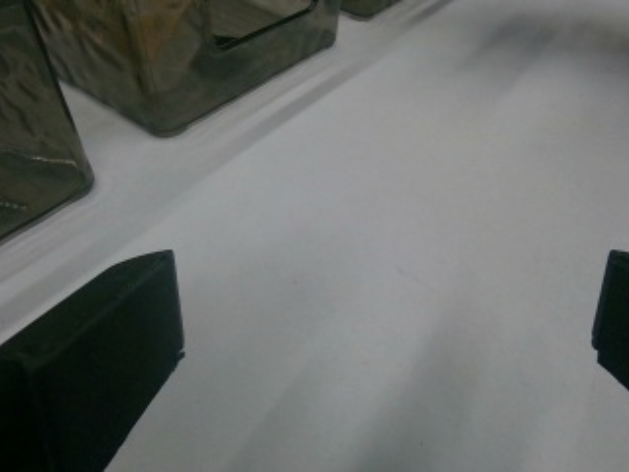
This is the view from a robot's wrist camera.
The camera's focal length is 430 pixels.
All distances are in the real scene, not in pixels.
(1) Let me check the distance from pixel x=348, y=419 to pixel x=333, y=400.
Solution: Best guess: 8mm.
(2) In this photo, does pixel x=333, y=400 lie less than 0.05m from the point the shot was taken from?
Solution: No.
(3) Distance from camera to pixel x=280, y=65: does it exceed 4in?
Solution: Yes.
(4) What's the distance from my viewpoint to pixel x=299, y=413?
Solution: It's roughly 128mm from the lens.
